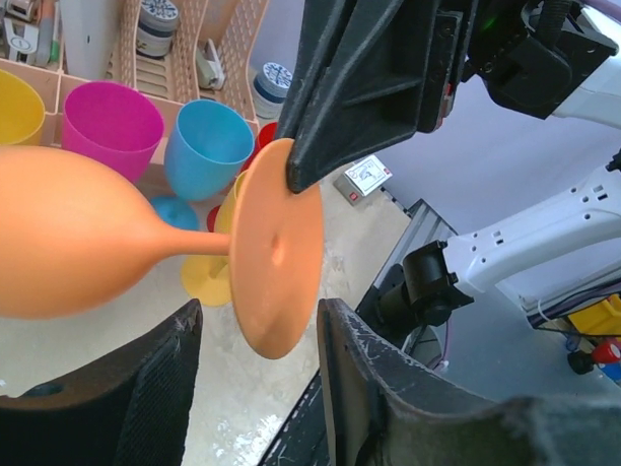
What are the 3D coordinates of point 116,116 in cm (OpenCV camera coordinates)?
(-18.6, -11.2, 40.8)

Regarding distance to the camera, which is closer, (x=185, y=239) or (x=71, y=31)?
(x=185, y=239)

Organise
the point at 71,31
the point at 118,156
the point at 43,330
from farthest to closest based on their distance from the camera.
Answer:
the point at 71,31, the point at 43,330, the point at 118,156

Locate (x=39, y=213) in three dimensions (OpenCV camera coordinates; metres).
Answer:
(-0.087, -0.006, 0.135)

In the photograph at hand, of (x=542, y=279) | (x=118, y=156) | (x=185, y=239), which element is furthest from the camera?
(x=542, y=279)

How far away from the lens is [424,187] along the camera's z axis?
33.18 inches

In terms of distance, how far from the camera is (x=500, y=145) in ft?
2.386

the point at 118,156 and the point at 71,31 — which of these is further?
the point at 71,31

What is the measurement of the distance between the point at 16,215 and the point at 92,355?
329mm

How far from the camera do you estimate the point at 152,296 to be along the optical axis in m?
0.477

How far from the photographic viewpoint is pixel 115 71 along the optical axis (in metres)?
0.609

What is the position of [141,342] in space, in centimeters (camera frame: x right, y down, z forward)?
(-4.0, 2.6, 10.1)

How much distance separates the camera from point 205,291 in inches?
20.26

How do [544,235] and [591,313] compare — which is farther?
[591,313]

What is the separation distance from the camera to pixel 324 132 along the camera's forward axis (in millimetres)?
152

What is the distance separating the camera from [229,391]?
0.468 m

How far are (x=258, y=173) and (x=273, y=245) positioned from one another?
27 mm

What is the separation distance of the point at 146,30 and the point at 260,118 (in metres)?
0.218

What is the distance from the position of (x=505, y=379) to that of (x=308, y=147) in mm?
692

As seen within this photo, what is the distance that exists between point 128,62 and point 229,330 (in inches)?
14.86

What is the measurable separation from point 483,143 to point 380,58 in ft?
2.052

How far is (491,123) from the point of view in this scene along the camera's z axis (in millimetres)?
715

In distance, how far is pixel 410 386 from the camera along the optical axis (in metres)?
0.078
